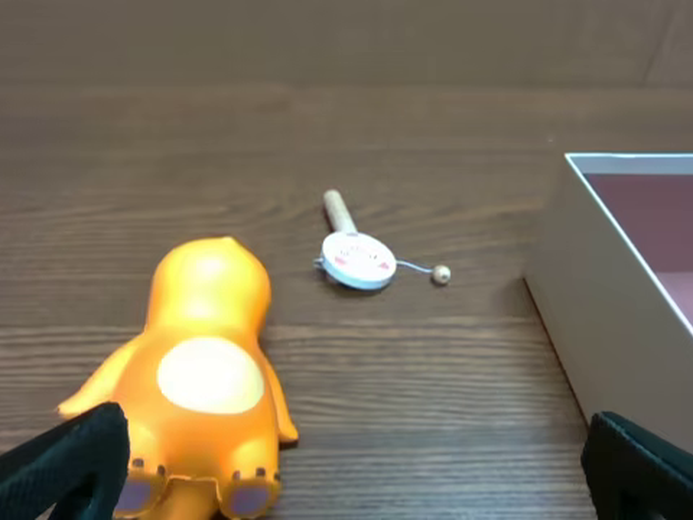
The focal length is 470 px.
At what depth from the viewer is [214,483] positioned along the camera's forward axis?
171 millimetres

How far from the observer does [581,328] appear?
240 mm

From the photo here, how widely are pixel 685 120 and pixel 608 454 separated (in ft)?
1.778

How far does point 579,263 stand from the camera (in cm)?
24.0

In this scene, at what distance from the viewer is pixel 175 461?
158mm

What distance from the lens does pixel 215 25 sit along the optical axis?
20.18 inches

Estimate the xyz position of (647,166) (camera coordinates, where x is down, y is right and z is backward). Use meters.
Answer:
(-0.051, 0.164, -0.249)

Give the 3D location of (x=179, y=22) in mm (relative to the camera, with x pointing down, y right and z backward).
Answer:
(-257, -180, -510)

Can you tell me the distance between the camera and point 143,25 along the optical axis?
0.511 m

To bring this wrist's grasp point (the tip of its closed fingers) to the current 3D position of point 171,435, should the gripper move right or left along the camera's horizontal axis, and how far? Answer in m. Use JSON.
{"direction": "left", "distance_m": 0.060}

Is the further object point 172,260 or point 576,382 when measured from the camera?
point 576,382

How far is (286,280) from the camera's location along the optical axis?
309mm

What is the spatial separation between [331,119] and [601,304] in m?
0.337

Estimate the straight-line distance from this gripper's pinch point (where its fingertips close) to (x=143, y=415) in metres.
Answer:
0.096

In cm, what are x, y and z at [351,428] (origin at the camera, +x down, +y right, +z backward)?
(8.3, 0.3, -23.1)

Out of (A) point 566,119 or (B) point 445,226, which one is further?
(A) point 566,119

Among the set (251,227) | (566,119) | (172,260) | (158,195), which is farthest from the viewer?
(566,119)

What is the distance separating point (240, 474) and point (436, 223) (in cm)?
24.3

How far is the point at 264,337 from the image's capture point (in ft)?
0.898

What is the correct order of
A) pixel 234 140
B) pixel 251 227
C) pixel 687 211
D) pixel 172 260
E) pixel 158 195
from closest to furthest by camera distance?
pixel 172 260
pixel 687 211
pixel 251 227
pixel 158 195
pixel 234 140

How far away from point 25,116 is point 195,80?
6.97 inches

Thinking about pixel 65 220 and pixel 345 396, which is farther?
pixel 65 220

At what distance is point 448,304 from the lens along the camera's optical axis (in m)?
0.293

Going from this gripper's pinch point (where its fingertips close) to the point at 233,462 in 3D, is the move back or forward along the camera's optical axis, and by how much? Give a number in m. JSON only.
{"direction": "forward", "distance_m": 0.066}

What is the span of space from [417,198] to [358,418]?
0.655 ft

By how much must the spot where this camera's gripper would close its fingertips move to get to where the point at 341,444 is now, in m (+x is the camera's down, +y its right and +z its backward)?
(0.055, -0.004, -0.130)

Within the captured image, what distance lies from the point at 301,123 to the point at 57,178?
0.223 metres
